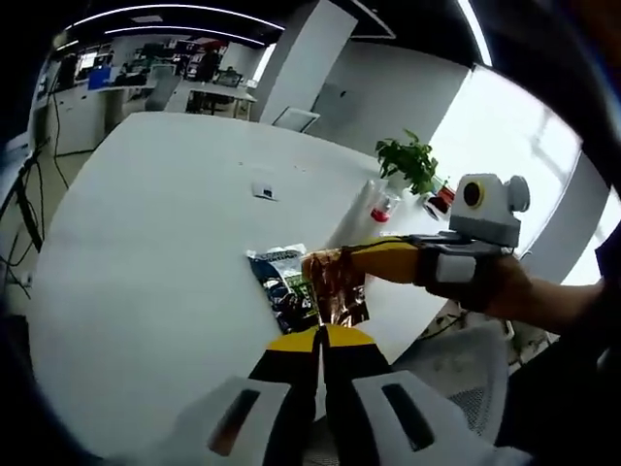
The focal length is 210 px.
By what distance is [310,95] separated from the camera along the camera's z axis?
2618 mm

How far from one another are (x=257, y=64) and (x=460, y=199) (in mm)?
6417

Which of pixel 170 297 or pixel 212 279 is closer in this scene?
pixel 170 297

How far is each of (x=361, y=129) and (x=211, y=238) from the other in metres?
3.079

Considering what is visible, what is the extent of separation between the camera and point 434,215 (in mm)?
1123

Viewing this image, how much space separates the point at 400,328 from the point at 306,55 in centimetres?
312.1

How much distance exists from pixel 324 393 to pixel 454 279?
0.203m

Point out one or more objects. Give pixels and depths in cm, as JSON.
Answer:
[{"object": "small card", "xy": [264, 190], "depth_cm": 48.9}, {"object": "white tube", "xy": [359, 204], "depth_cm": 28.7}, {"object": "red-collared bottle", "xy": [385, 206], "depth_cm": 33.1}, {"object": "dark green sachet", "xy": [281, 284], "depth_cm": 30.0}, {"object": "potted plant", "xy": [408, 160], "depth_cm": 92.3}, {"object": "brown sachet", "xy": [338, 288], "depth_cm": 14.0}]

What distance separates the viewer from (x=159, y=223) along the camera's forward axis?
0.902 ft

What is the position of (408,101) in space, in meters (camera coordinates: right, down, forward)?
(1.286, -1.795, 2.186)

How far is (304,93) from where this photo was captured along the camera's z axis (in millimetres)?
2538

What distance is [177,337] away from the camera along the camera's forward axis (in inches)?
6.85

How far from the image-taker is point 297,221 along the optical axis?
44.9cm

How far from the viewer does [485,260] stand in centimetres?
12.0

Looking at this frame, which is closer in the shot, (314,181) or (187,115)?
(314,181)

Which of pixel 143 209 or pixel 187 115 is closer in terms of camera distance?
pixel 143 209

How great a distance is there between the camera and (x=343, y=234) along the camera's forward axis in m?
0.321

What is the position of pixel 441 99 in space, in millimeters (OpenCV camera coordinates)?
(1639, -1716, 1861)
